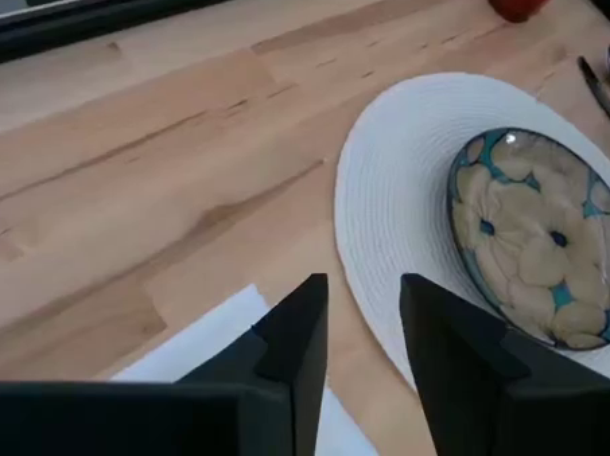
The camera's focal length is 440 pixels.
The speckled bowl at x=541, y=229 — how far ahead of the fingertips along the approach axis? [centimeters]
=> 29.4
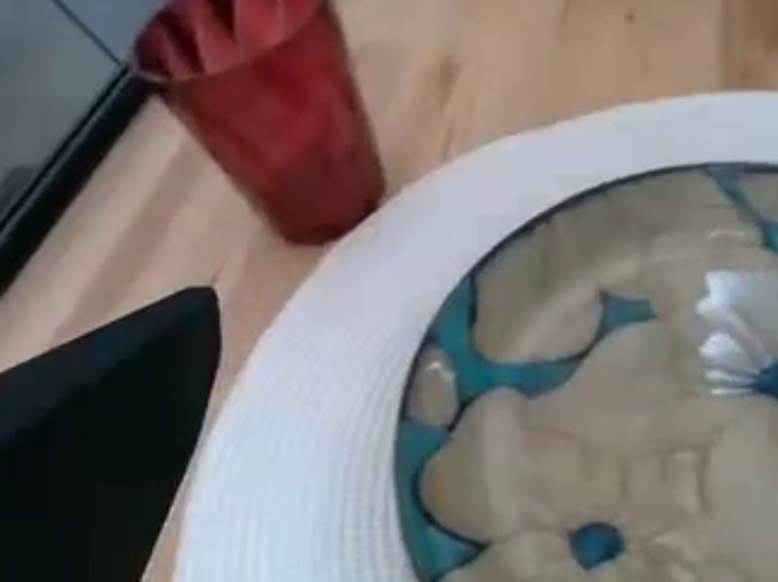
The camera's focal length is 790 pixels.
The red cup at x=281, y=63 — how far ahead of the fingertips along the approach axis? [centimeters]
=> 22.2
